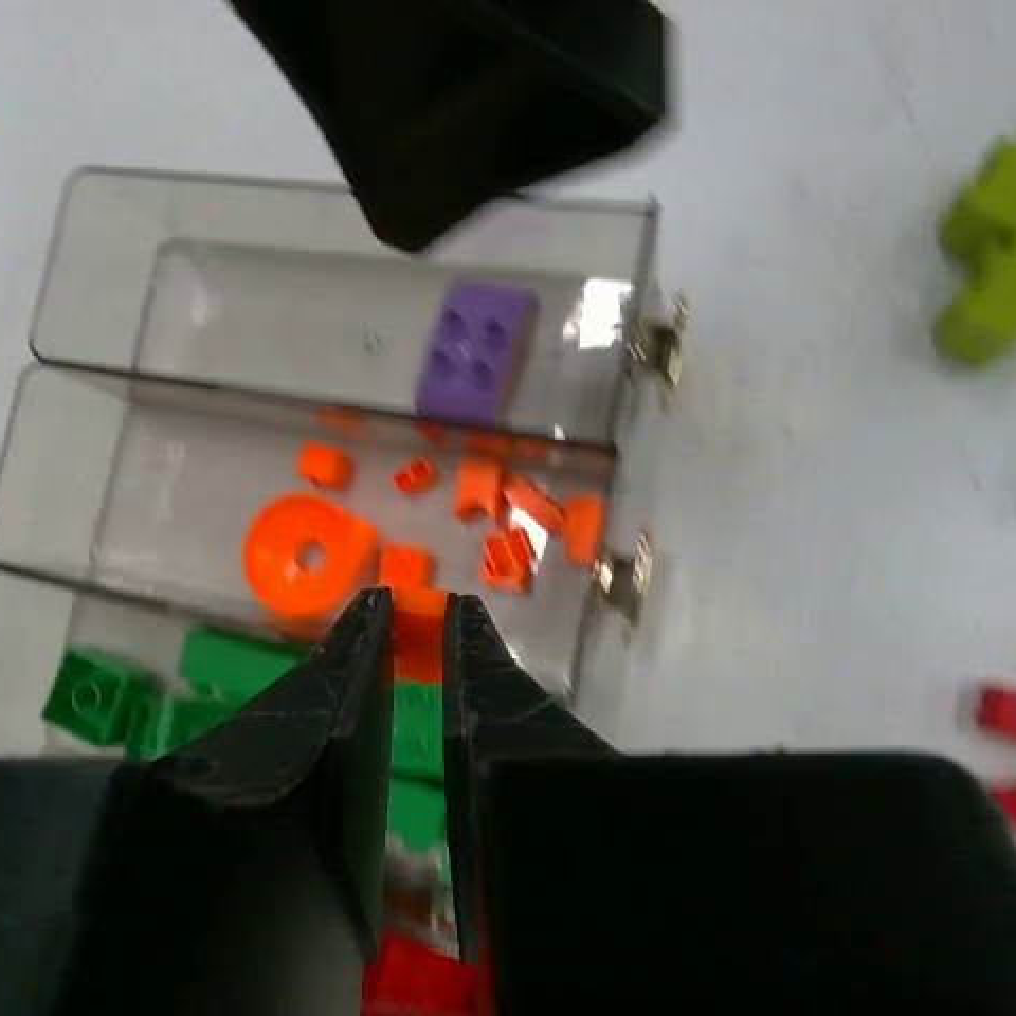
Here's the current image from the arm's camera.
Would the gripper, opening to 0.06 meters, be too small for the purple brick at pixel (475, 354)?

Nope.

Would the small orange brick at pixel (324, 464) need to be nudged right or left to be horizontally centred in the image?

right

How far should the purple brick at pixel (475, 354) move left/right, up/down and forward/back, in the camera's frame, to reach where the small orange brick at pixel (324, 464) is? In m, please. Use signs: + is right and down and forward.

(-0.058, 0.040, 0.013)

